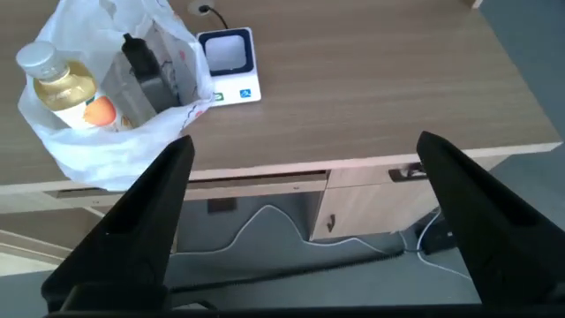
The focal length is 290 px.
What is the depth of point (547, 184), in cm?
121.1
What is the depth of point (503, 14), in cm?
177.6
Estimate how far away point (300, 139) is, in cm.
45.5
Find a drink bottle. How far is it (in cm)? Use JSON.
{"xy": [62, 83], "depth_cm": 32.6}
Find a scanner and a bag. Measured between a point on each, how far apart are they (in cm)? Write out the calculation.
Scanner: at (228, 66), depth ~ 45.3 cm
Bag: at (97, 142), depth ~ 36.9 cm
Difference in the image plane ~ 19.8 cm
Depth difference = 45.3 - 36.9 = 8.4 cm
Straight-line distance = sqrt(difference in the image plane**2 + depth difference**2) = sqrt(19.8**2 + 8.4**2) = 21.5 cm
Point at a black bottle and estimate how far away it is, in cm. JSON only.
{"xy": [146, 71], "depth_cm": 38.8}
